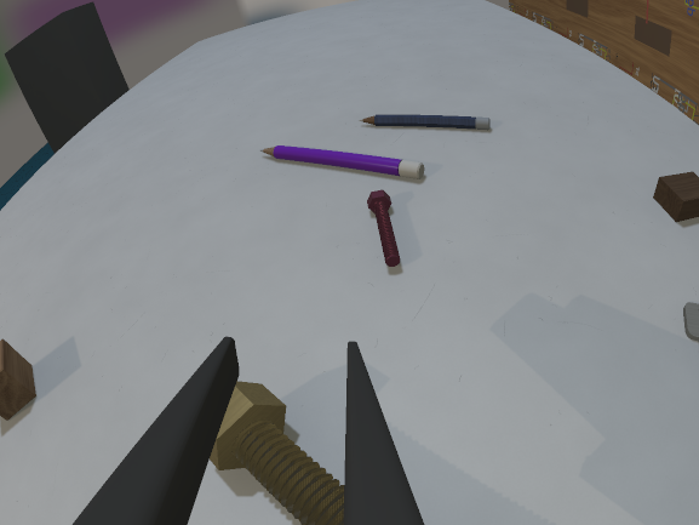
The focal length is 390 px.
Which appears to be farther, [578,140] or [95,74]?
[95,74]

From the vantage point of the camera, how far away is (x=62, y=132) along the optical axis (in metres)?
1.962

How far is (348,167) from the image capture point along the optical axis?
0.279 metres

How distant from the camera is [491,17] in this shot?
62.4 centimetres

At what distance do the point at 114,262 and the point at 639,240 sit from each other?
35.1cm

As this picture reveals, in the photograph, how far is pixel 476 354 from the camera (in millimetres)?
156

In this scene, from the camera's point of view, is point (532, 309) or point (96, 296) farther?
point (96, 296)

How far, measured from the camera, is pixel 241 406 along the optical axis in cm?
12.4

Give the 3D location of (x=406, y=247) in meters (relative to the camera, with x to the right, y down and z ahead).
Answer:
(0.031, -0.008, 0.210)

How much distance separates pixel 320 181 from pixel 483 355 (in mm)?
175

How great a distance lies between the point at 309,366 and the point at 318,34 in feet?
2.491

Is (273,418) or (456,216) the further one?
(456,216)

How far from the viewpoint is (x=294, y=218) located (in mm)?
250

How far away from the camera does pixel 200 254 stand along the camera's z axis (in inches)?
9.59

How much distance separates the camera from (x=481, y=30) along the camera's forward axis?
0.543 m

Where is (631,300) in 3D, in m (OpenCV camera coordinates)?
(0.136, 0.018, 0.154)
